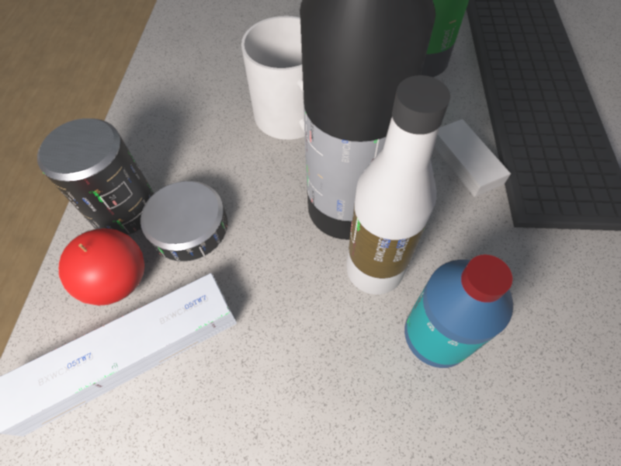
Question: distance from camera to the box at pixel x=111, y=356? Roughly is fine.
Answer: about 0.36 m

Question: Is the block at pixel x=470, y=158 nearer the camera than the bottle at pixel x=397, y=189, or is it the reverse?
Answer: the bottle

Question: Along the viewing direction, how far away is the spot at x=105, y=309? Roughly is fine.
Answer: about 0.42 m

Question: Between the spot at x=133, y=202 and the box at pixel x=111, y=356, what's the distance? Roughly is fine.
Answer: about 0.15 m

